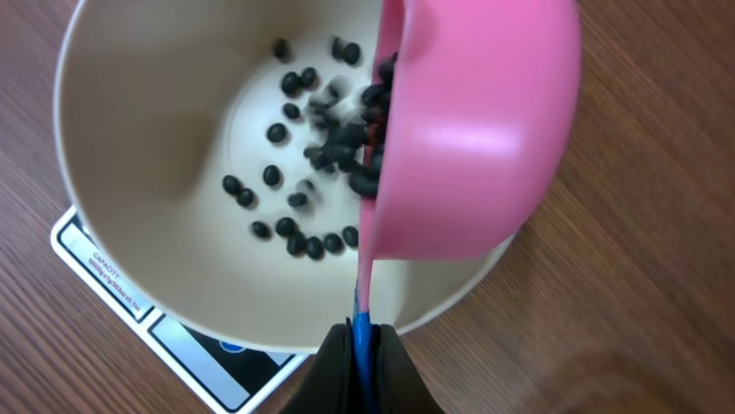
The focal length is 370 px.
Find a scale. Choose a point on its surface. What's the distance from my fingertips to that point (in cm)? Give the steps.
Where the fingertips would meet: pixel (362, 343), depth ≈ 9.5 cm
Scale: pixel (233, 374), depth ≈ 20.5 cm
Forward = object depth − fingertip depth = 20.5 − 9.5 = 11.0 cm
Right of the fingertips ≈ -7.2 cm
Down from the fingertips ≈ 5.8 cm
Distance = √(forward² + right² + down²) = √(11.0² + (-7.2)² + 5.8²) = 14.4 cm
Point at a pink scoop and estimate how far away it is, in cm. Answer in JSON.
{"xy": [486, 84], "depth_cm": 7.1}
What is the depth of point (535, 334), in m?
0.231
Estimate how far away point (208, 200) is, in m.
0.182
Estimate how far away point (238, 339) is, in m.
0.122
